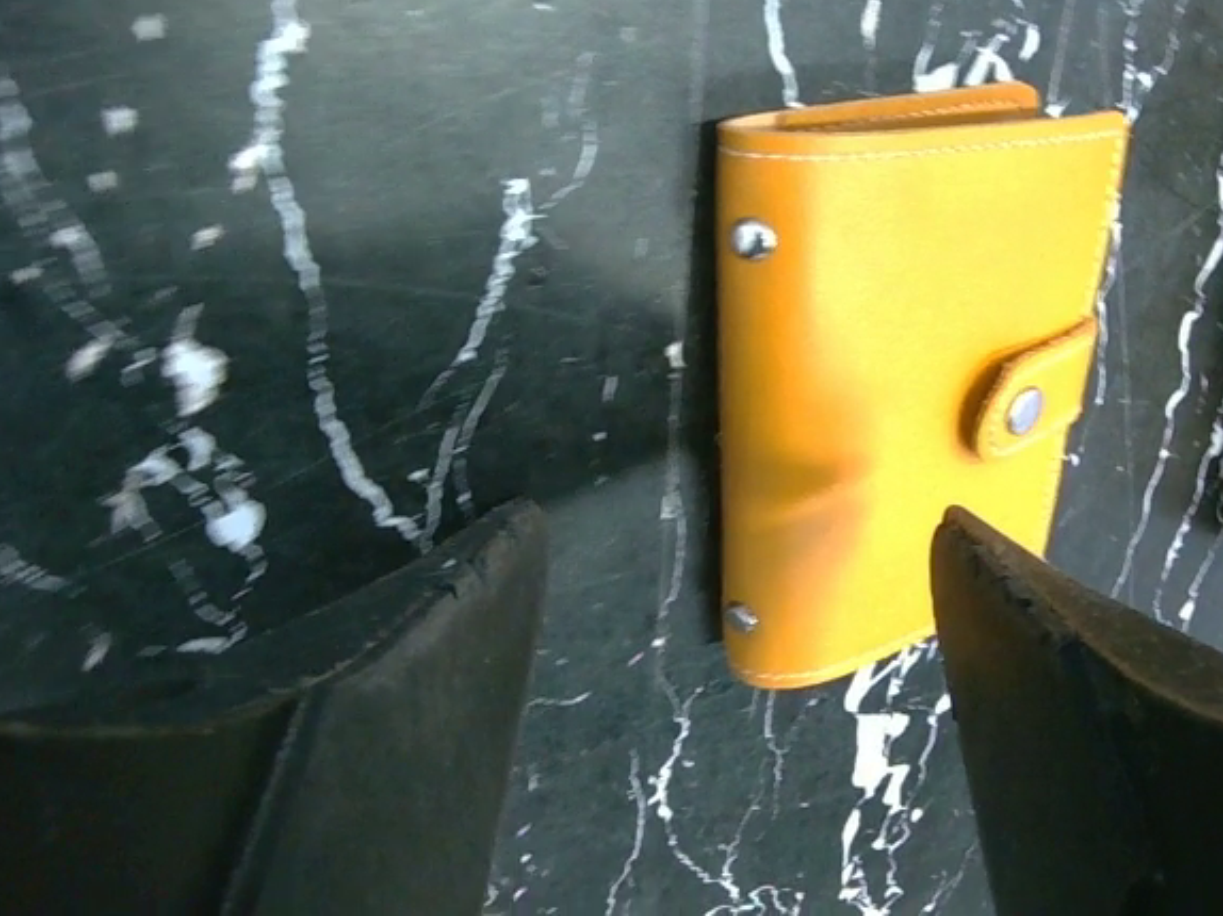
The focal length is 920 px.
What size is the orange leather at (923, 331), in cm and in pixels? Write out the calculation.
Actual span ≈ 10.5 cm
Opposite edges: (919, 96), (929, 633)
Span in the image = √((929 - 919)² + (633 - 96)²) = 537 px
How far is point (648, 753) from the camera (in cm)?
18.8
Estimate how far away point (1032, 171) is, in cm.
15.3
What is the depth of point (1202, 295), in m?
0.240
